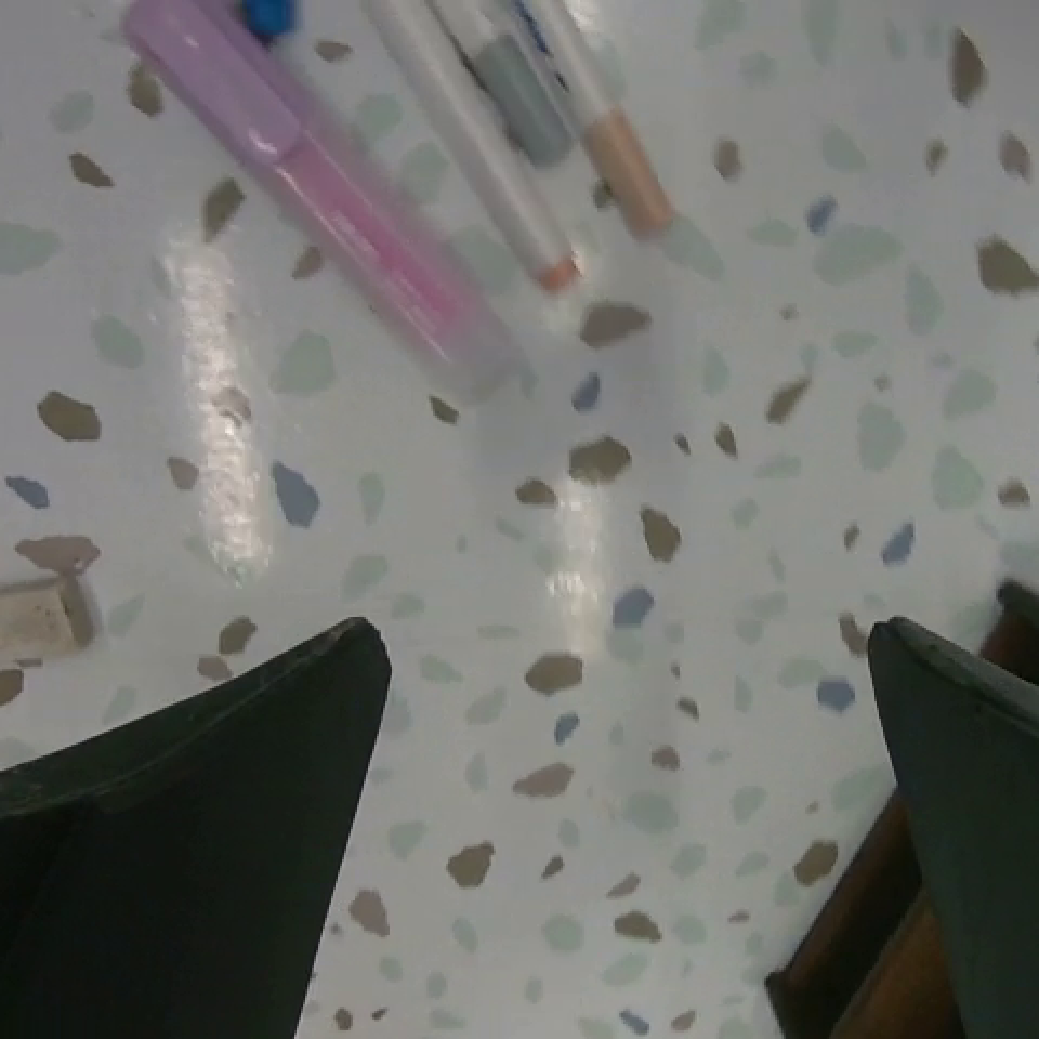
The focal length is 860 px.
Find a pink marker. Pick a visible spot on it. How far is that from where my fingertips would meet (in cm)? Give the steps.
Where the fingertips would meet: pixel (623, 635), depth: about 14.9 cm
Pink marker: pixel (260, 113), depth: about 21.4 cm
Ahead = object depth - fingertip depth = 21.4 - 14.9 = 6.5 cm
Right of the fingertips: about -9.3 cm
Down from the fingertips: about -12.4 cm
Straight-line distance = sqrt(ahead^2 + right^2 + down^2) = sqrt(6.5^2 + (-9.3)^2 + (-12.4)^2) = 16.8 cm
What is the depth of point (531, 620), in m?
0.27
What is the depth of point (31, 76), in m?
0.20
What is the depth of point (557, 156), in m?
0.23
